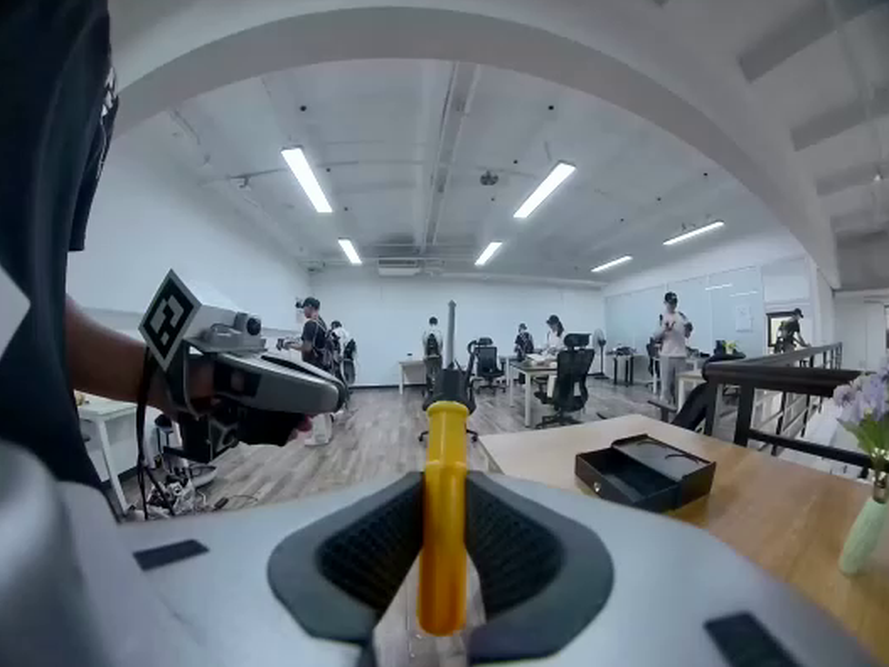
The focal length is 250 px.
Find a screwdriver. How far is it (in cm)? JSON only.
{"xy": [443, 529], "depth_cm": 9.6}
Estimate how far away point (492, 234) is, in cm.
512.2
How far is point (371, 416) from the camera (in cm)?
374.2
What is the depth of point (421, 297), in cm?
570.4
